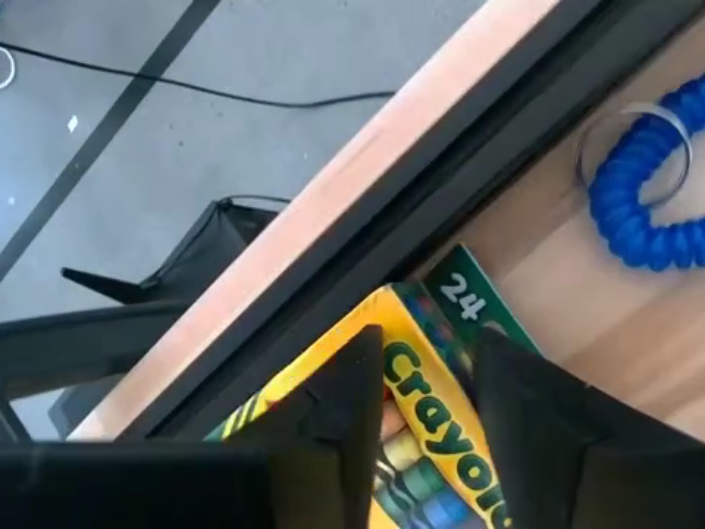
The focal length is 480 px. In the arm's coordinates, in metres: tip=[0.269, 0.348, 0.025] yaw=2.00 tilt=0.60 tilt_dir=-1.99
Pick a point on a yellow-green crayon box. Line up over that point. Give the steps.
Yellow-green crayon box: at (432, 429)
Spot straight below the gripper: (431, 351)
Error right in the picture ≈ 0.001 m
Error up in the picture ≈ -0.017 m
Picture right, in the arm's axes = (cos(yaw), sin(yaw)) = (cos(2.00), sin(2.00)) = (-0.416, 0.909)
Picture up, in the arm's axes = (-sin(yaw), cos(yaw)) = (-0.909, -0.416)
Move = error right · picture right + error up · picture up = 0.001 · (-0.416, 0.909) + (-0.017) · (-0.909, -0.416) = (0.015, 0.008) m
Goal = tip + move = (0.269, 0.348) + (0.015, 0.008) = (0.284, 0.356) m
Length of the move = √(0.015² + 0.008²) = 0.017 m
Lined up before moving (within 0.02 m)? 0.017 < 0.02, so yes
